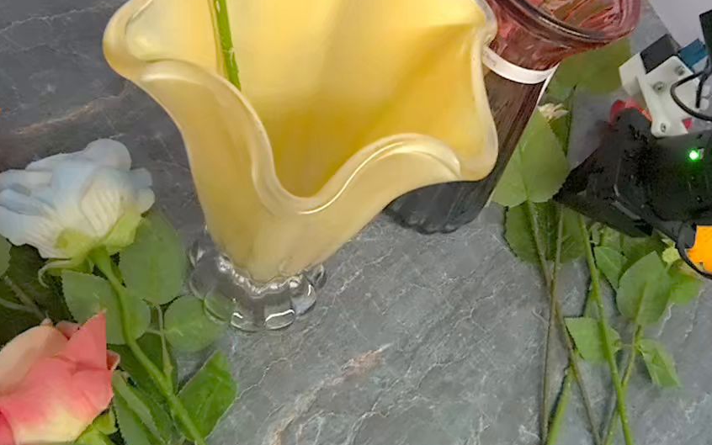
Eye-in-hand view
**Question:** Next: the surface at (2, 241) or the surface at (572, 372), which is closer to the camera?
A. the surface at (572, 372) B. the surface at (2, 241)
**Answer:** B. the surface at (2, 241)

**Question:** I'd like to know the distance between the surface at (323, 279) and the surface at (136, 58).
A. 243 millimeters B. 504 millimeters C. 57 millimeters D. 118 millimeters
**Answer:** A. 243 millimeters

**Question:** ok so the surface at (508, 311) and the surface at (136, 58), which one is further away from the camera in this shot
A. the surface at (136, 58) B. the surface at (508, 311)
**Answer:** B. the surface at (508, 311)

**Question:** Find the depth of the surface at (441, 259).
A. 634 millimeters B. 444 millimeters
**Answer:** B. 444 millimeters

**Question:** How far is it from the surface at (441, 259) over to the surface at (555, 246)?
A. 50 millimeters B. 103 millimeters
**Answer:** B. 103 millimeters

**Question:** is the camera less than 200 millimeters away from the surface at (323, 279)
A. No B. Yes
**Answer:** A. No

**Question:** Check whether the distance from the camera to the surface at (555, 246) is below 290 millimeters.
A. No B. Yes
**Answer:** A. No

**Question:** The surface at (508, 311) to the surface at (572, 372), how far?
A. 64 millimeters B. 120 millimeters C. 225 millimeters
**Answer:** A. 64 millimeters

